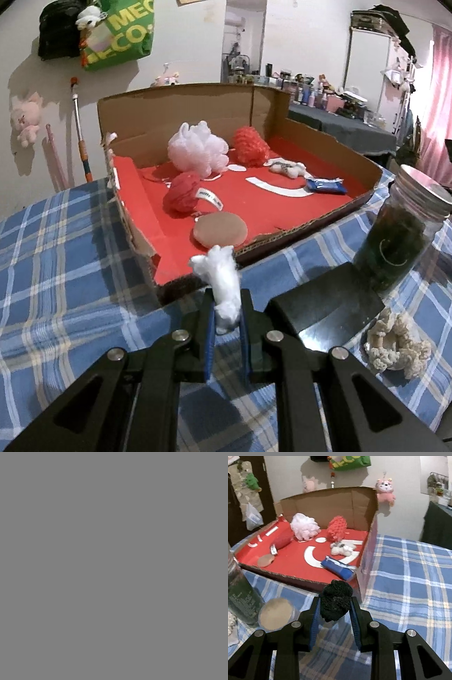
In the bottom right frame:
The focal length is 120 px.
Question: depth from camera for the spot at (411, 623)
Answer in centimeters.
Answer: 14.5 cm

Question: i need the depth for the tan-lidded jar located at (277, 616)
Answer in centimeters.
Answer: 9.6 cm

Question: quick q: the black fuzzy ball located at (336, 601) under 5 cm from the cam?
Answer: nope

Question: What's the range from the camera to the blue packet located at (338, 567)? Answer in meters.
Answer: 0.232 m

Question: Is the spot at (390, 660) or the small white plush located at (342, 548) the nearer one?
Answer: the spot at (390, 660)

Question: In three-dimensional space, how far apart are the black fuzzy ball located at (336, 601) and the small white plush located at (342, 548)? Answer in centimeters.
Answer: 19.0 cm

